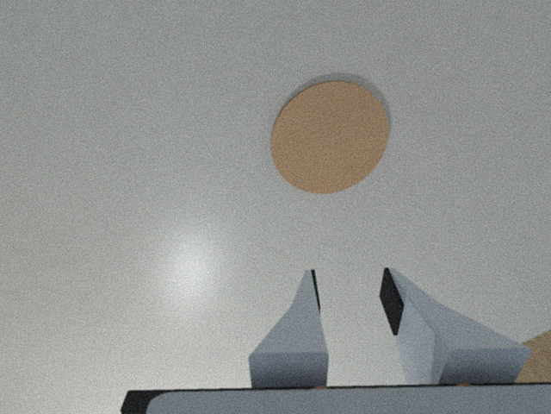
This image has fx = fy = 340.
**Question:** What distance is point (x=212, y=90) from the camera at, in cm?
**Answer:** 25.7cm

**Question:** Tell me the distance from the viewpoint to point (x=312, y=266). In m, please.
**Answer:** 0.372m

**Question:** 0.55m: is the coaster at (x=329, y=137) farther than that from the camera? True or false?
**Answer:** false

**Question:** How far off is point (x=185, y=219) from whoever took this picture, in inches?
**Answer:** 12.6in

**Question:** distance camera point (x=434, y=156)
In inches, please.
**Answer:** 12.2in

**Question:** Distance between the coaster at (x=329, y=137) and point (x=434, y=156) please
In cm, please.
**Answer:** 10.5cm

